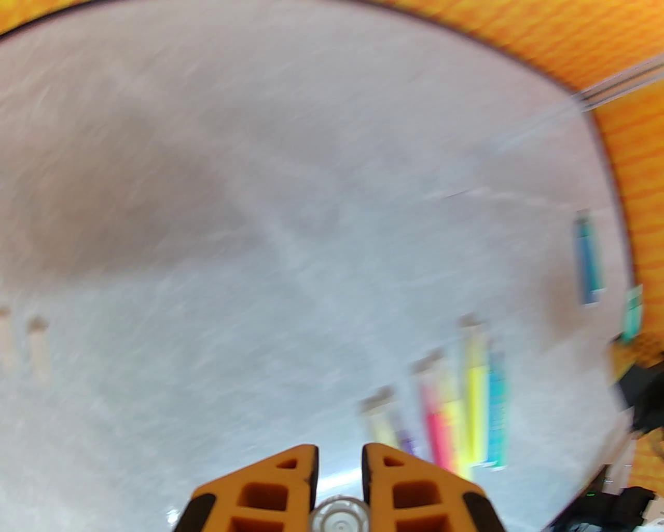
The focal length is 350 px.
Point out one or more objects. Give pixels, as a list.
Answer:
- clear cap (340, 514)

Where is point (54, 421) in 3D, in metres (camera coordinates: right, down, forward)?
(-0.187, 0.096, 0.159)

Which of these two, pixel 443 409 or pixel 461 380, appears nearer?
pixel 443 409

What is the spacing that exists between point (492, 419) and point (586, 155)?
492 millimetres

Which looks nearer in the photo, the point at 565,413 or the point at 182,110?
the point at 182,110

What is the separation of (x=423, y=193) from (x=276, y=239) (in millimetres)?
135

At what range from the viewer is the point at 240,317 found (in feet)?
0.719

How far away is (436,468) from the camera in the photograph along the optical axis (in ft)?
0.235

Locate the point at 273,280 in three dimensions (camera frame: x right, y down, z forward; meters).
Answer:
(-0.038, 0.001, 0.230)

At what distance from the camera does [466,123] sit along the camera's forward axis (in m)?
0.321

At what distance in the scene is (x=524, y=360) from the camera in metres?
0.313

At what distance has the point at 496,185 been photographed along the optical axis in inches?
12.77

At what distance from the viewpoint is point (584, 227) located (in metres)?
0.400

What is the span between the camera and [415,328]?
26.6cm

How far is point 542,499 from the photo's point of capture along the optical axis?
32.2cm

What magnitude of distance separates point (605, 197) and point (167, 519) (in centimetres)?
75.1

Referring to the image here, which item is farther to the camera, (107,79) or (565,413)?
(565,413)

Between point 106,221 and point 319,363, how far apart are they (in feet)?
0.576
